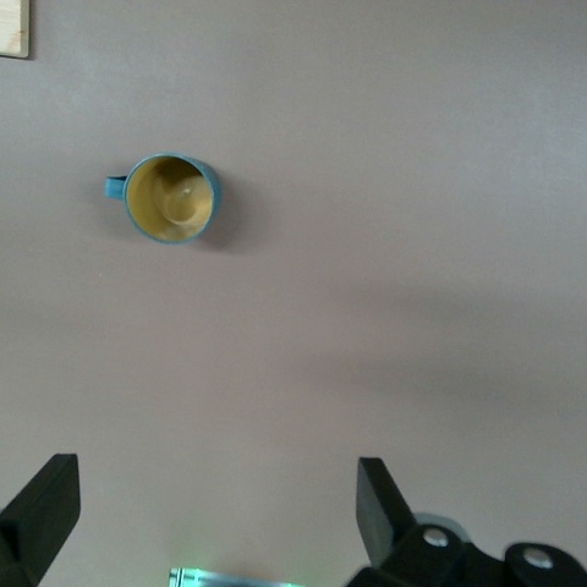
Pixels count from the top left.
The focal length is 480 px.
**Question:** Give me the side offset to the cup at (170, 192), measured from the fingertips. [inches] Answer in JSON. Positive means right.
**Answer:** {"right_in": -3.0}

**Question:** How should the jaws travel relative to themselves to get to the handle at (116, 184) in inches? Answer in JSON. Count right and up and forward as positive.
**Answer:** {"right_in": -4.5, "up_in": 5.1, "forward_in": 11.6}

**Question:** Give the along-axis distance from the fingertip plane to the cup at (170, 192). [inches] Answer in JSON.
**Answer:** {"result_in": 14.7}

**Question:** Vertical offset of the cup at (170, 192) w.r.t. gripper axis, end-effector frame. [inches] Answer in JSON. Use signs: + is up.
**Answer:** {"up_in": 5.1}

